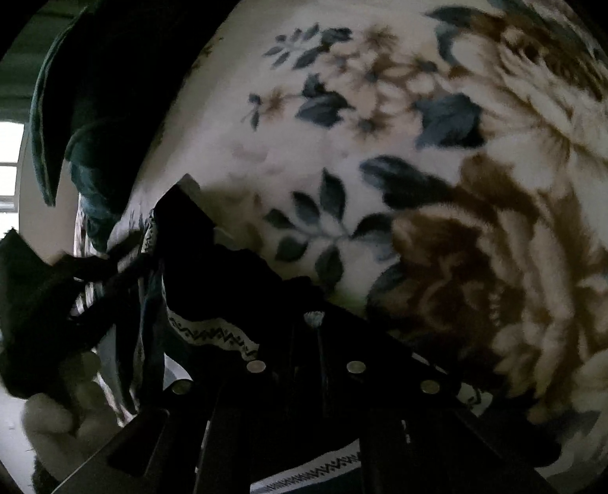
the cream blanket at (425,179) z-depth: 12.5 centimeters
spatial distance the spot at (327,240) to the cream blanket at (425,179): 7.4 centimeters
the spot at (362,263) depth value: 14.5 centimeters
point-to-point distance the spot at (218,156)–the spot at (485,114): 23.6 centimeters
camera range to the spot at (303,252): 16.8 centimeters
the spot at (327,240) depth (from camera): 15.9 centimeters
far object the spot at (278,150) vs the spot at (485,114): the spot at (278,150)
